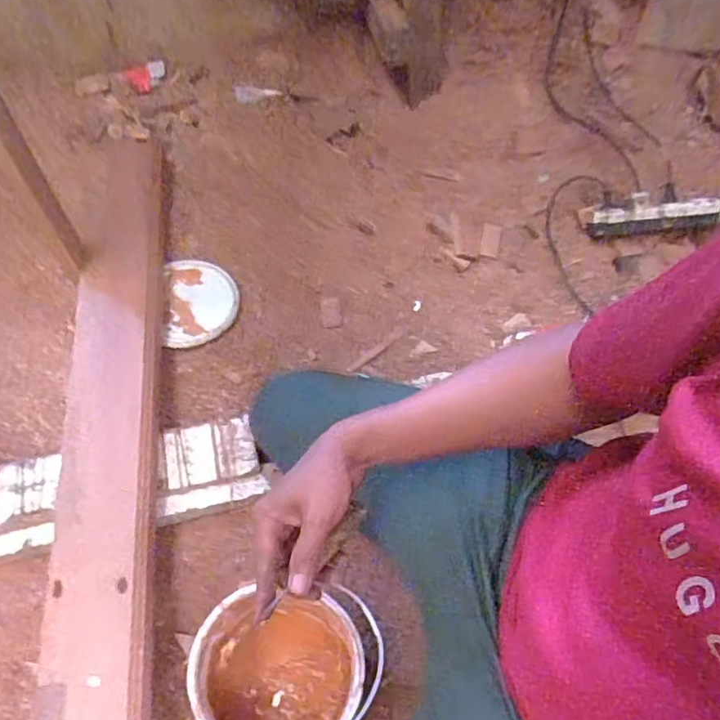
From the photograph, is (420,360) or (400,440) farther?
(420,360)

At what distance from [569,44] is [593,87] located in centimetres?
10.6

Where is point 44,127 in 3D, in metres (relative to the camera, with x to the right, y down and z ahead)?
(-0.712, -0.518, 1.401)

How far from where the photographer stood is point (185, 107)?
136.9 cm

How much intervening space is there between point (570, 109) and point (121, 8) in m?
1.004

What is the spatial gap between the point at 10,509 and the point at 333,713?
53.9cm

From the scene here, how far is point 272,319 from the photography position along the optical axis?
1.052m

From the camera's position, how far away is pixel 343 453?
1.599 feet

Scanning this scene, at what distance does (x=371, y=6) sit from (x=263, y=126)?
0.332 m

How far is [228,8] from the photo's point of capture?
54.12 inches

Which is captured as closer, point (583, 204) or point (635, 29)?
point (583, 204)

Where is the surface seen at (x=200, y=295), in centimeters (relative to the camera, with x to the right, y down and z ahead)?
(-28.3, -11.1, 107.0)

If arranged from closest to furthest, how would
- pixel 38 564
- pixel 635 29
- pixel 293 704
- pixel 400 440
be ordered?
pixel 400 440, pixel 293 704, pixel 38 564, pixel 635 29

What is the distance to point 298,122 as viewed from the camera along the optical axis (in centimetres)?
141.5

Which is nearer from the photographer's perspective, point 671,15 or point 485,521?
point 485,521

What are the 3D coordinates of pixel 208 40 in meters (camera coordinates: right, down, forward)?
(-0.340, -0.713, 1.414)

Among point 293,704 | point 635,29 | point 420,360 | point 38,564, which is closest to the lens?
point 293,704

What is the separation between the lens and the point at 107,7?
1370 millimetres

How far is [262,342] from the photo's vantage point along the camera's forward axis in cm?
102.5

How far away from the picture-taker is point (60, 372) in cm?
98.2

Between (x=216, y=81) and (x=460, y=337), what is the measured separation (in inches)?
33.50

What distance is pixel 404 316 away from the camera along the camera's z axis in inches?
42.65

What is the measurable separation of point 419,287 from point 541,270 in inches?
9.64
